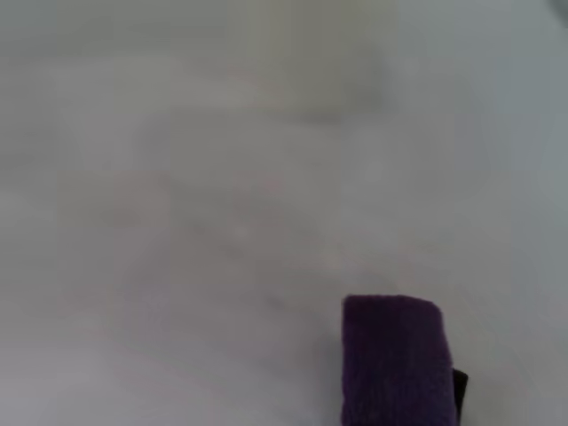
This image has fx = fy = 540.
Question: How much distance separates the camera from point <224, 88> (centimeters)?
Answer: Roughly 26.2cm from the viewpoint.

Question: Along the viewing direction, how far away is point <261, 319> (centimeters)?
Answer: The camera is 20.8cm from point <261, 319>.

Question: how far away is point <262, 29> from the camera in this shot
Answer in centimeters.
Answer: Looks like 28.7cm.

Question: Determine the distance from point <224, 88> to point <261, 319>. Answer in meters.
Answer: Around 0.117m, point to point.

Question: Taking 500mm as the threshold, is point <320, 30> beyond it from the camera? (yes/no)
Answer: No

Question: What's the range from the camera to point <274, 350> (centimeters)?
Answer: Roughly 20.3cm from the viewpoint.

